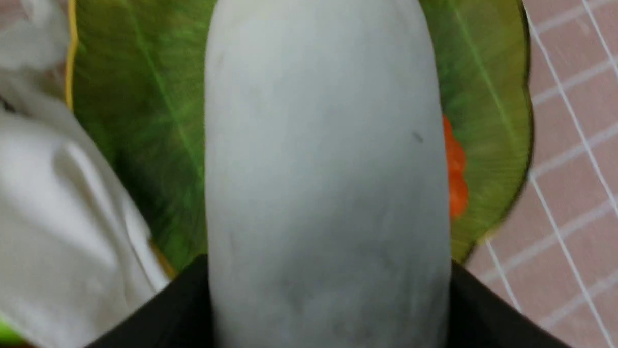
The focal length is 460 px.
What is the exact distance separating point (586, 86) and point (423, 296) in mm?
301

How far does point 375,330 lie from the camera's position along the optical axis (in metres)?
0.080

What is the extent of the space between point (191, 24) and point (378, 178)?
8.21 inches

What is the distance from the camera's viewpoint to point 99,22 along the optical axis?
0.219 m

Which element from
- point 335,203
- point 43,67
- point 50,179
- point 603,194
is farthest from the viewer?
point 603,194

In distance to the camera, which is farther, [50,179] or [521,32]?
[521,32]

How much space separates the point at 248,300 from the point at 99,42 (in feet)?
0.605

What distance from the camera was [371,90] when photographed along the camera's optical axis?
78 mm

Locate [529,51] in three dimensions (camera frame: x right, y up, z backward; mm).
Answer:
(129, 72, -267)

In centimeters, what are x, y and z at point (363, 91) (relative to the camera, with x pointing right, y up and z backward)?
(0.9, 1.4, -7.7)

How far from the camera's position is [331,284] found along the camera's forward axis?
7.8cm

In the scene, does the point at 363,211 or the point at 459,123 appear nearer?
the point at 363,211

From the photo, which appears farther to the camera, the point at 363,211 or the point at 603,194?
the point at 603,194

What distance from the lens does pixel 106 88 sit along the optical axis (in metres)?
0.224

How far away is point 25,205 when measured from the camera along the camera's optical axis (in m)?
0.166

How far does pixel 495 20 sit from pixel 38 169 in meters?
0.249

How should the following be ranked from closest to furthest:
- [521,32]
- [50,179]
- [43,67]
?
[50,179]
[43,67]
[521,32]

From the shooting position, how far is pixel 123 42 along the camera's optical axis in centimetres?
23.0

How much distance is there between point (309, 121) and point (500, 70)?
230 millimetres

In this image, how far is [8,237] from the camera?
0.527ft

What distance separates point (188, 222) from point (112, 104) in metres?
0.069

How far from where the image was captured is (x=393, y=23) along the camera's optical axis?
0.082m

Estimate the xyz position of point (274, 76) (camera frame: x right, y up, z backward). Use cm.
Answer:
(-0.6, 1.7, -7.8)
